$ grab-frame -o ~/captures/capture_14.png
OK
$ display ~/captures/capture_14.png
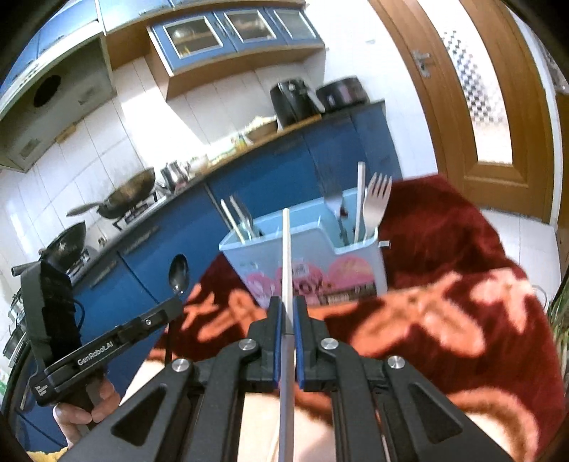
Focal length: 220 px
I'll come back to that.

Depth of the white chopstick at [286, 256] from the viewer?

About 14.5 cm.

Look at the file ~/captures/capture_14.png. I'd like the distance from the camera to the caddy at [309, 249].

About 22.3 cm.

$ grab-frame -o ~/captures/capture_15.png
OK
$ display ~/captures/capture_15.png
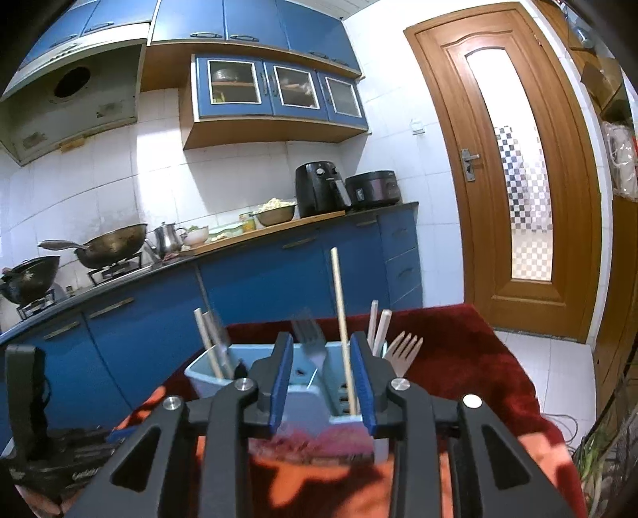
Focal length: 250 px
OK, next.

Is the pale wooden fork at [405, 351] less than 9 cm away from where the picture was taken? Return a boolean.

False

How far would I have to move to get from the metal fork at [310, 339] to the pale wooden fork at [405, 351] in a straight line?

About 8.7 cm.

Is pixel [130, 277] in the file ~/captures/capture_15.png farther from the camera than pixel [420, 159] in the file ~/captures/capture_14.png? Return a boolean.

False

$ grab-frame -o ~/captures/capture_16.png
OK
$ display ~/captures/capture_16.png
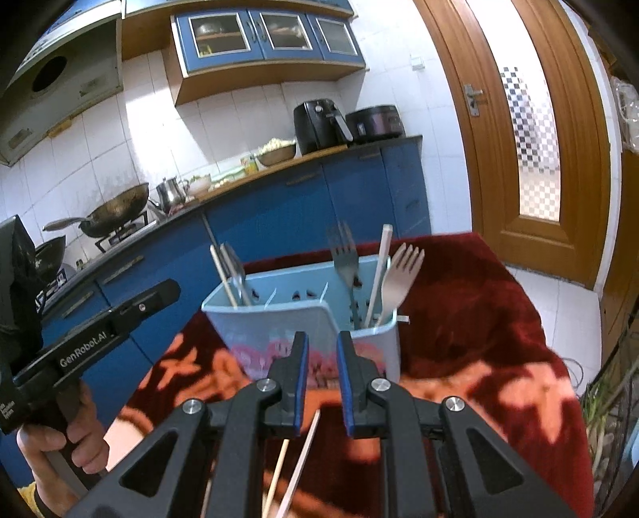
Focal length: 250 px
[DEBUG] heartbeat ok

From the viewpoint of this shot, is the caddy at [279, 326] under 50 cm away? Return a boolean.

True

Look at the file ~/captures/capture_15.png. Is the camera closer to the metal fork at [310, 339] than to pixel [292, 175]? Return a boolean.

True

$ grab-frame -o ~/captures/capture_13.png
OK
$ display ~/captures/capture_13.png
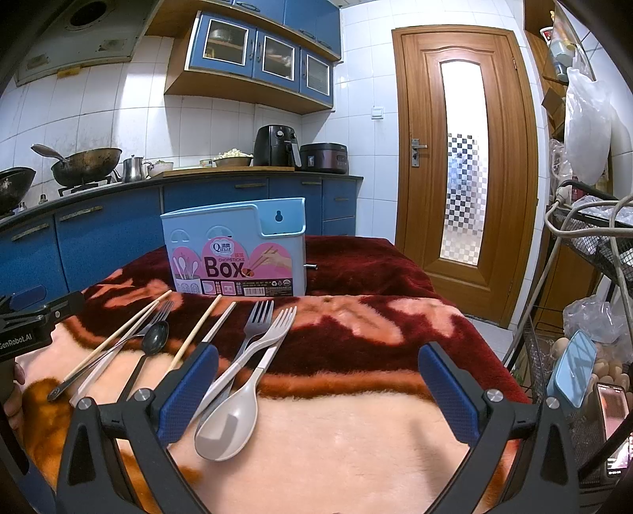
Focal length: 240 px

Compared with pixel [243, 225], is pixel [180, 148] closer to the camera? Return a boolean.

False

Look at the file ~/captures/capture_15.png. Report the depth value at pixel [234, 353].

About 25.0 cm.

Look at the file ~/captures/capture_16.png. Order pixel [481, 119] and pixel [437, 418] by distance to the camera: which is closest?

Pixel [437, 418].

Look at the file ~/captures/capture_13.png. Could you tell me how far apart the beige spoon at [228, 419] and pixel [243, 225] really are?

About 20.3 cm.

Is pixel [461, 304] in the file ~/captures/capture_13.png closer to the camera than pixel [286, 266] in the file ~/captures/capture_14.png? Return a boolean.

False

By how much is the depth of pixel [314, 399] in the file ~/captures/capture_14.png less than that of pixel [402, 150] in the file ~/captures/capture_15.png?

112.5 cm.

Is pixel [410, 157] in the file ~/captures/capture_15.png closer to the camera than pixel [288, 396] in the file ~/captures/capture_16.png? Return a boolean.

False

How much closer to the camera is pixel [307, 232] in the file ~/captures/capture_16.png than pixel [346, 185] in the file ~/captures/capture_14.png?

17.4 cm.

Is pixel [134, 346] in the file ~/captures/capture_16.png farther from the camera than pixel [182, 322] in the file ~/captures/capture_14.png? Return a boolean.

True

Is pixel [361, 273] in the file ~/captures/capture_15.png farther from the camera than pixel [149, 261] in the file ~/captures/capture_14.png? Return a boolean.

True

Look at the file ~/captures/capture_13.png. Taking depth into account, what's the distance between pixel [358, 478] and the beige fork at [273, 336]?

About 13.4 cm.

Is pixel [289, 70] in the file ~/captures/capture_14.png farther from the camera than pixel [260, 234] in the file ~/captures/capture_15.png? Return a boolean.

True

